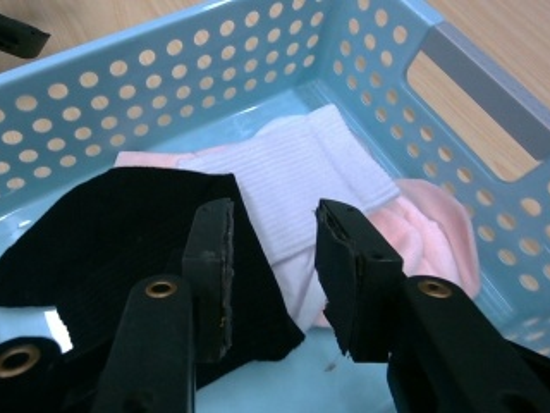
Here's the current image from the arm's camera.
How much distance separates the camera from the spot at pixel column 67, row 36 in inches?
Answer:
about 11.1 inches
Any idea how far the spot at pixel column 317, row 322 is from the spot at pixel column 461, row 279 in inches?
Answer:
about 3.2 inches
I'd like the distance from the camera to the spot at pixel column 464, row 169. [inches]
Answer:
about 8.0 inches
